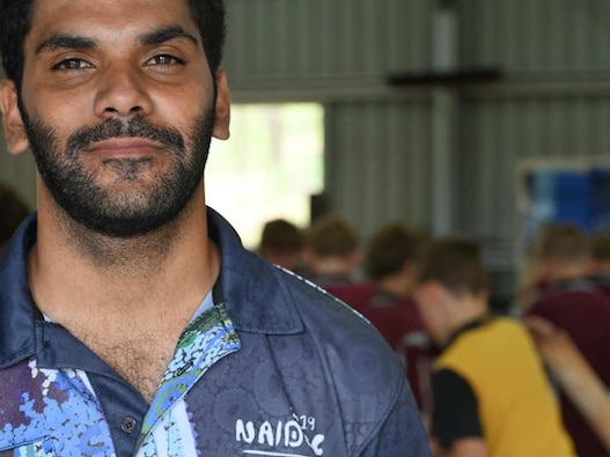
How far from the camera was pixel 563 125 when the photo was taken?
432 inches

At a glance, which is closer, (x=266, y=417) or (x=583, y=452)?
(x=266, y=417)

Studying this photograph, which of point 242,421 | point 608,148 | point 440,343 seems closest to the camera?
point 242,421

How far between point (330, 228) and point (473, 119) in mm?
6443

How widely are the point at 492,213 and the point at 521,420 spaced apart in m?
8.41

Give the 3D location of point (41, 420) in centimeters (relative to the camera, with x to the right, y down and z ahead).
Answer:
(-30, 22, 132)

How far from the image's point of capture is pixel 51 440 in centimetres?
131

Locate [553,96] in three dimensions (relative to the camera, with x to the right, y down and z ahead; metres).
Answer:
(2.35, -1.25, 11.00)

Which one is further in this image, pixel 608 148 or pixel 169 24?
pixel 608 148

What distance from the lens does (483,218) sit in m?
11.2

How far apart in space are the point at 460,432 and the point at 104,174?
1677 mm

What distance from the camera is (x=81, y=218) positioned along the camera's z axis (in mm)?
1404

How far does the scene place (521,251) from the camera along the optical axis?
10980mm

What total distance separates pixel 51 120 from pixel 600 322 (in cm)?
334

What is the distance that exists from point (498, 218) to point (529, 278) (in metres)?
4.54

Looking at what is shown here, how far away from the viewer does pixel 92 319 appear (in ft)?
4.71

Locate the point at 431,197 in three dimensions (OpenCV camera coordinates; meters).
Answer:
(1.22, -0.30, 11.24)

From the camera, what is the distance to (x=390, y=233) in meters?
5.02

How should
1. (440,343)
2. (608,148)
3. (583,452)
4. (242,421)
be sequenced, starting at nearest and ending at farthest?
(242,421)
(440,343)
(583,452)
(608,148)

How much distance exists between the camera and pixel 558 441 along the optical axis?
116 inches

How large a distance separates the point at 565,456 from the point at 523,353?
0.27m

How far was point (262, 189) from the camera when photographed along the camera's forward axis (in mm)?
11918
